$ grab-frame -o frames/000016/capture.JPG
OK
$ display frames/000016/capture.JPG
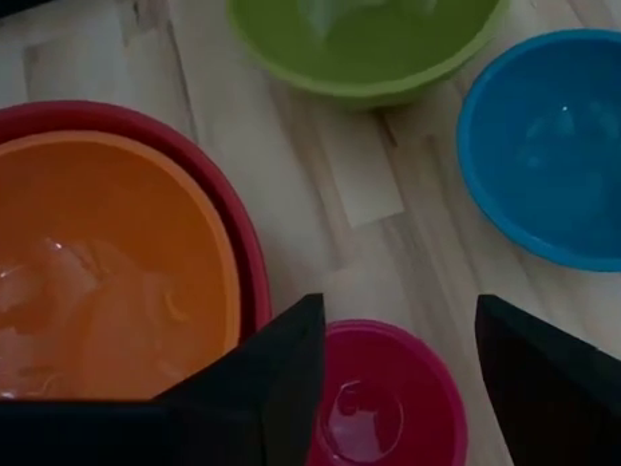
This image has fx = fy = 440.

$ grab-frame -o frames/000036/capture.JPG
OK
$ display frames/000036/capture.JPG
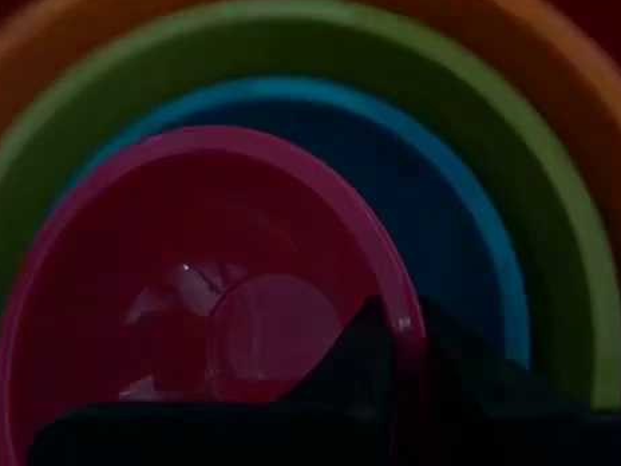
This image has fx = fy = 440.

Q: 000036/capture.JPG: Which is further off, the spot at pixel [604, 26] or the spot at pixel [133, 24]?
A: the spot at pixel [133, 24]
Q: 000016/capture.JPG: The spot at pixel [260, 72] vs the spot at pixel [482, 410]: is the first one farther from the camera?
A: yes
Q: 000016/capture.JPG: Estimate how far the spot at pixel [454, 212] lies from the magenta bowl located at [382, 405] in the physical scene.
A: 14.0 centimeters
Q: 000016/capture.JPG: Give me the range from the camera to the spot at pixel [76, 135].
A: 25.9 centimeters
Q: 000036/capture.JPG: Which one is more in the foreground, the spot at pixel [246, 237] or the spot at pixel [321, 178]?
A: the spot at pixel [321, 178]
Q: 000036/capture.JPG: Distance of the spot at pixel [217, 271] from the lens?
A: 13.7 centimeters
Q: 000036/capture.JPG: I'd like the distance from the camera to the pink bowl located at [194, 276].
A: 13.8 centimeters
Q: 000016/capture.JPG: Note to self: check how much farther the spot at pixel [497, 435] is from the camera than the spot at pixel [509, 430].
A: 17.5 centimeters
